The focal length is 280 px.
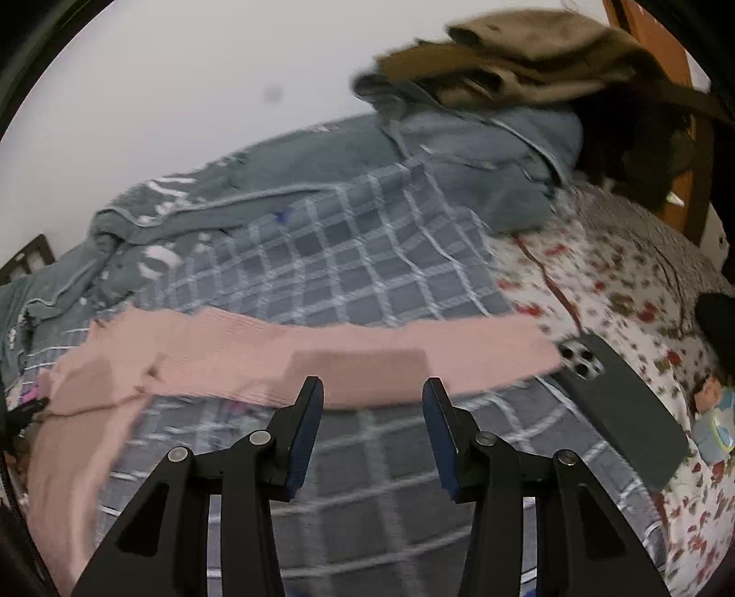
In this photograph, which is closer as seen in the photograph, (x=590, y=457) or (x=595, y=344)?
(x=590, y=457)

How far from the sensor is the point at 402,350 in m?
0.218

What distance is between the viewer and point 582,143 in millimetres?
345

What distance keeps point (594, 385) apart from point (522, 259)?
0.674ft

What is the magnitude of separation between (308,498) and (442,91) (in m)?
0.465

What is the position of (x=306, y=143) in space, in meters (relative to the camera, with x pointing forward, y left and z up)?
(0.427, 0.118, 0.299)

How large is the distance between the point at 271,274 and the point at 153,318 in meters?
0.204

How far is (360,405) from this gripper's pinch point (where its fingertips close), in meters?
0.060

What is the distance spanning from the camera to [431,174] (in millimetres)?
329

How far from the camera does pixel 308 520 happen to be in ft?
0.383

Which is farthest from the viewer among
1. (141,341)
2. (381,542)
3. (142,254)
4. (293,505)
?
(142,254)

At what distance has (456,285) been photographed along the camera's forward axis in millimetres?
278

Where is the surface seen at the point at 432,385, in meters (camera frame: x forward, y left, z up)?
(0.107, -0.023, -0.029)

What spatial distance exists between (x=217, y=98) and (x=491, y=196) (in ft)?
2.481

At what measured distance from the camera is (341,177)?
0.369 metres

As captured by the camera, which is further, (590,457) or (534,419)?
(534,419)

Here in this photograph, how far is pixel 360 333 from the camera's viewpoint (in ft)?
0.802

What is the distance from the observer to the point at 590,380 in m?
0.153

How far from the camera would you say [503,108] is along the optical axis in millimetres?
293

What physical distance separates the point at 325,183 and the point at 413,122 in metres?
0.159

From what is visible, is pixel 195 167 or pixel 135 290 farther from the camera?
pixel 195 167

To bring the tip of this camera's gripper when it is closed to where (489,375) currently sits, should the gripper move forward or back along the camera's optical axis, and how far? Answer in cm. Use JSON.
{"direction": "forward", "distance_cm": 5.4}

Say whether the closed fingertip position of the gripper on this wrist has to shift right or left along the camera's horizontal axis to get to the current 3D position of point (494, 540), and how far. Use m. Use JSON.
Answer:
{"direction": "right", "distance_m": 0.024}

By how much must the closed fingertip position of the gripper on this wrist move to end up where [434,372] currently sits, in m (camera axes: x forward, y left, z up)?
(0.066, -0.043, -0.006)

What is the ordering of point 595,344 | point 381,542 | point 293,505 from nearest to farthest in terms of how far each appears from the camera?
point 381,542 → point 293,505 → point 595,344

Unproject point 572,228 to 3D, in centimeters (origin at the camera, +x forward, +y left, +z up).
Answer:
(35.0, -31.2, 13.1)

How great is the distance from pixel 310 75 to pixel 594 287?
0.779 meters
